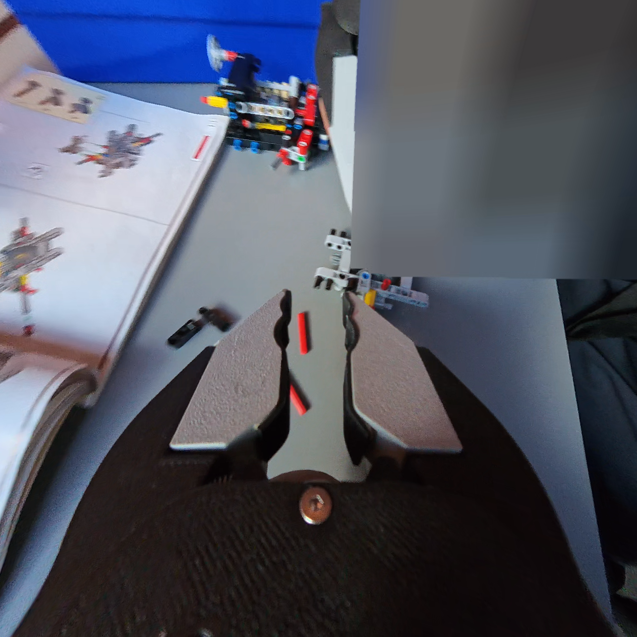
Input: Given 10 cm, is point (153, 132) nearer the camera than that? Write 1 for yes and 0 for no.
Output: 0
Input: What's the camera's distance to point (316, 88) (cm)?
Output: 25.7 cm
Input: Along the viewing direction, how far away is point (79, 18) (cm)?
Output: 22.2 cm
